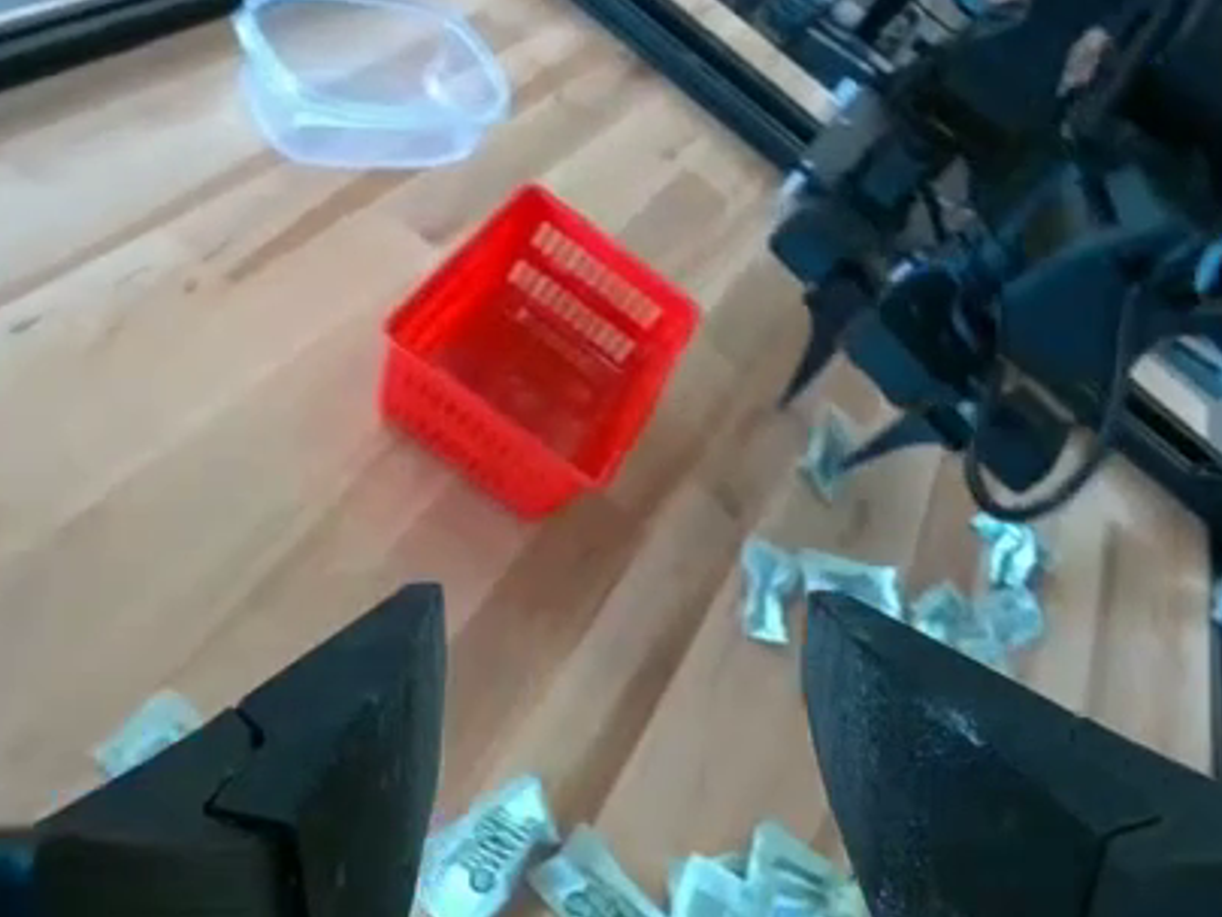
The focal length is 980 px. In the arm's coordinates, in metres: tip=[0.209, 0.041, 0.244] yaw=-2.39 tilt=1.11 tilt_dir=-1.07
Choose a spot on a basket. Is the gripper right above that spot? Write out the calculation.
Basket: at (536, 337)
Going straight down, the gripper lands: below the picture
Gap right in the picture ≈ 0.094 m
Gap up in the picture ≈ 0.329 m
Picture right, in the arm's axes = (cos(yaw), sin(yaw)) = (cos(-2.39), sin(-2.39)) = (-0.731, -0.683)
Picture up, in the arm's axes = (-sin(yaw), cos(yaw)) = (0.683, -0.731)
Move = gap right × picture right + gap up × picture up = 0.094 × (-0.731, -0.683) + 0.329 × (0.683, -0.731) = (0.156, -0.305) m
Target = tip + move = (0.209, 0.041) + (0.156, -0.305) = (0.365, -0.264) m
Length of the move = √(0.156² + (-0.305)²) = 0.343 m
Lined up (within 0.02 m)? 0.343 ≥ 0.02, so no
